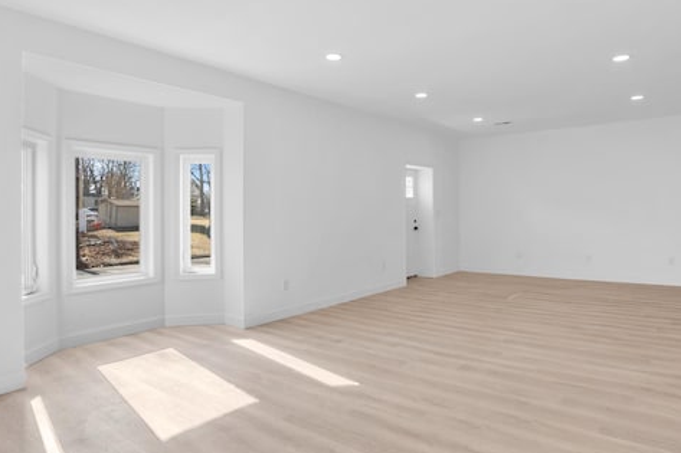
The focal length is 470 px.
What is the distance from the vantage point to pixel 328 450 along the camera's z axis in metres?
2.53

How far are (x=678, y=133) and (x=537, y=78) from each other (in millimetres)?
3831

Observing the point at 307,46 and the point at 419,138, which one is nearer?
the point at 307,46

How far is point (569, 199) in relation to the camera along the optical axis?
8.35 metres

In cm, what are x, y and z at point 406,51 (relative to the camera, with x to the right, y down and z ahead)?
(62, -164, 429)

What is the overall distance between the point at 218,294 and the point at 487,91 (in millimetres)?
4074

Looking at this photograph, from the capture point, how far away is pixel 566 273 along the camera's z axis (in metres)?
8.38

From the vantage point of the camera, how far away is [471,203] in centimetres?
955

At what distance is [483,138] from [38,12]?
25.4ft

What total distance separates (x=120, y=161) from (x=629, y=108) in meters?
6.91

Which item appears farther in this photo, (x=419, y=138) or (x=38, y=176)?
(x=419, y=138)

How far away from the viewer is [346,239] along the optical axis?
21.8 ft

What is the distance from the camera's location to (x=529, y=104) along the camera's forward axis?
20.9ft

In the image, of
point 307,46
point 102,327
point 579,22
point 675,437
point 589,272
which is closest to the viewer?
point 675,437

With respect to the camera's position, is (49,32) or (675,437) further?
(49,32)

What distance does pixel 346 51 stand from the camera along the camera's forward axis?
4310 millimetres

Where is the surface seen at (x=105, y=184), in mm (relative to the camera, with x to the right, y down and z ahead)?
(-2438, -441, 5095)

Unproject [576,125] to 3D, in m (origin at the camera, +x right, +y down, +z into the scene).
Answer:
(4.24, -1.81, 8.05)

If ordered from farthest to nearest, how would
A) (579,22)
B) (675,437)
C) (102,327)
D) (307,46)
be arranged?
(102,327)
(307,46)
(579,22)
(675,437)

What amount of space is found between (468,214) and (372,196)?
3.34 m

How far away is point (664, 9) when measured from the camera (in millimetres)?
3259

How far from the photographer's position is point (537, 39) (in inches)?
154

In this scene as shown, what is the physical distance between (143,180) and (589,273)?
290 inches
